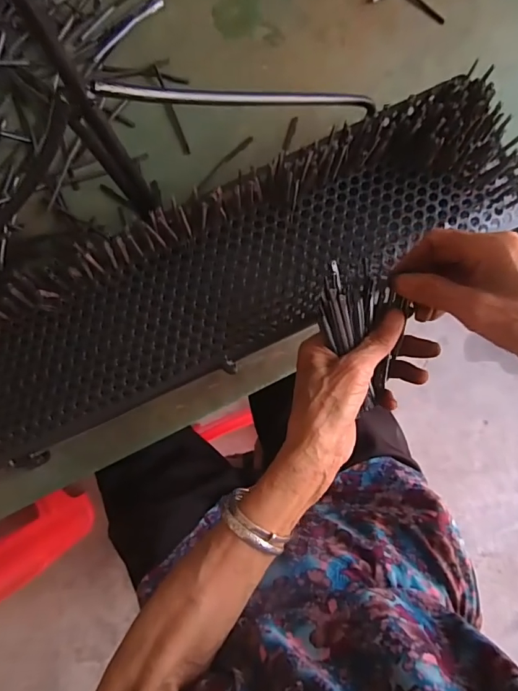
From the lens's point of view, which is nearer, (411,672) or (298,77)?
(411,672)

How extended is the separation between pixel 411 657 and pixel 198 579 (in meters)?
0.149

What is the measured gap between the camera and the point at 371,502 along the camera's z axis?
47.1 centimetres

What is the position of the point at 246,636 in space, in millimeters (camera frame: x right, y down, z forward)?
(-11, 227, 324)

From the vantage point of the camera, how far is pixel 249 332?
383mm

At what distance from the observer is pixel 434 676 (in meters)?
0.247

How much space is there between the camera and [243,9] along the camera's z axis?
0.484 metres

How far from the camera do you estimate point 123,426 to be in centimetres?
45.9

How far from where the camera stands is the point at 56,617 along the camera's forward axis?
1.052 m

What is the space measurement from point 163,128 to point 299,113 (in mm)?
147

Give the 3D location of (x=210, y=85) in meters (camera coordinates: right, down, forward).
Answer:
(-0.052, -0.273, 0.478)

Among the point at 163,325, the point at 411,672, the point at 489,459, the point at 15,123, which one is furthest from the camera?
the point at 489,459

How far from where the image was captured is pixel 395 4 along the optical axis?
48.8 cm

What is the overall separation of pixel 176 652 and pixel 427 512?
0.904 feet

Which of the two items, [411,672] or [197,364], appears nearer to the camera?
[411,672]

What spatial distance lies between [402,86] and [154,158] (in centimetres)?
28.4

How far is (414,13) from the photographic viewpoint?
49.0 cm

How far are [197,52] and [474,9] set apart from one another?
31.1 cm

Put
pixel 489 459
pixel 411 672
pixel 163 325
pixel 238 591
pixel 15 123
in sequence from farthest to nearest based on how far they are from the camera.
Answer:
pixel 489 459, pixel 15 123, pixel 163 325, pixel 238 591, pixel 411 672

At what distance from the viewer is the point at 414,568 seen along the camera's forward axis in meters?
0.387

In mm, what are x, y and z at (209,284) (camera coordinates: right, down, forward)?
(-44, -51, 385)

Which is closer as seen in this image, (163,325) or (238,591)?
(238,591)

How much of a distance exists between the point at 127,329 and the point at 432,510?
1.149 ft
